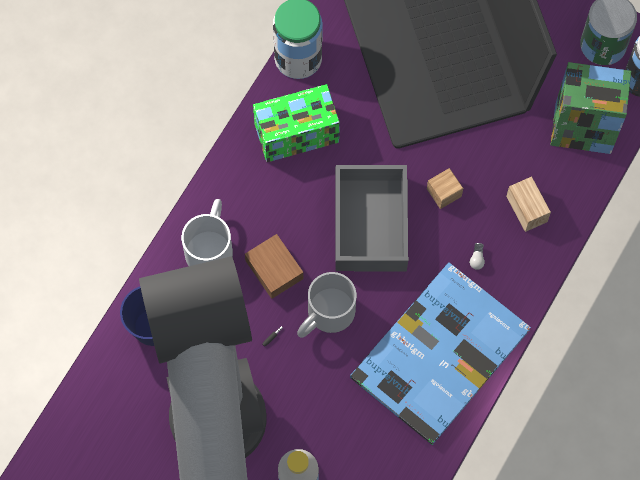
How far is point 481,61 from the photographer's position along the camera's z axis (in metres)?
3.013

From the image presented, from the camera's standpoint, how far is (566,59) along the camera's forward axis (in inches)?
119.25

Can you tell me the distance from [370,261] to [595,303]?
1130 mm

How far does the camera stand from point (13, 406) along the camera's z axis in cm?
381.2

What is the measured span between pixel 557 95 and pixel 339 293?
477 mm

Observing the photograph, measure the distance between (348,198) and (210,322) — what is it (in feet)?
2.230

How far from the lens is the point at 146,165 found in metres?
3.980

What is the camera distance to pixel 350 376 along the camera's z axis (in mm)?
2850

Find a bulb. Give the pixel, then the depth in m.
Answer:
(477, 257), 2.898 m

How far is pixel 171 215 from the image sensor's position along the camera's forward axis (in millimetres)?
2942

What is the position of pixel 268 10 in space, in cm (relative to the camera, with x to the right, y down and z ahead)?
(-11.1, -49.3, 409.6)

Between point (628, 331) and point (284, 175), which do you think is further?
point (628, 331)

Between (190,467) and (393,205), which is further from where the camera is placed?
(393,205)

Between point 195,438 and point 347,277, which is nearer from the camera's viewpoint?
point 195,438

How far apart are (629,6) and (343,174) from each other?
51.1 centimetres

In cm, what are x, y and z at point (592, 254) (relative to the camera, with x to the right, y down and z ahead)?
(56.0, 3.0, 391.9)

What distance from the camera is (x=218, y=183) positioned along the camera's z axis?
2959 millimetres

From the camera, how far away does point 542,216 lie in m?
2.898
